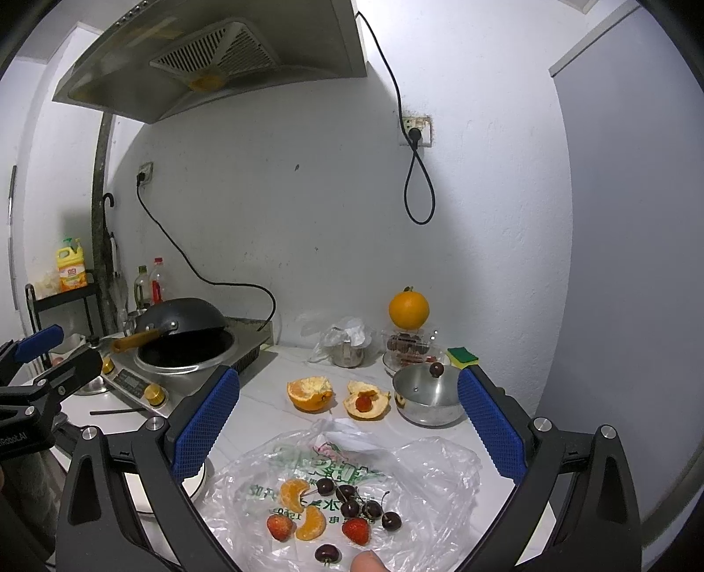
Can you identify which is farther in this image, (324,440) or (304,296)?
(304,296)

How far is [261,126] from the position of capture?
69.9 centimetres

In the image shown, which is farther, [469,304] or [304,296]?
[304,296]

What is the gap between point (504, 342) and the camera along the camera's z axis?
2.335ft

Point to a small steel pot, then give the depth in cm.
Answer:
[427,401], 45.1 cm

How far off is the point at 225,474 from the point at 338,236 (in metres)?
0.62

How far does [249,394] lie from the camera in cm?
54.6

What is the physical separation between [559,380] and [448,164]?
2.113ft

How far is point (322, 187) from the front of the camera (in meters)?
0.71

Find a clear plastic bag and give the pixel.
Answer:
(422,466)

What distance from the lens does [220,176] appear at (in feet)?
2.46

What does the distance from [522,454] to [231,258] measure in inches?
33.94

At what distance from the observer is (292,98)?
2.192 feet

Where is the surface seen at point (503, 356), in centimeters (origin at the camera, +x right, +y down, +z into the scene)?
(47.7, 21.0, 72.0)

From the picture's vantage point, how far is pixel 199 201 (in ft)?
2.55

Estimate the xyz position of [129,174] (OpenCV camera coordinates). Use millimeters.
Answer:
(-935, -488, 805)

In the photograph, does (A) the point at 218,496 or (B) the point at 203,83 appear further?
(B) the point at 203,83

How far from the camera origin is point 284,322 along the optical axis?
80.8cm

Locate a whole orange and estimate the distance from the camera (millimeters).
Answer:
[408, 310], 587 millimeters

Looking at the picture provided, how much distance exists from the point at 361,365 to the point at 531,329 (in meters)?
0.53

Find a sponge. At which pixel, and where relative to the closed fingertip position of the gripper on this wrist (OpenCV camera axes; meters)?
[462,354], offset (0.313, 0.148, 0.557)
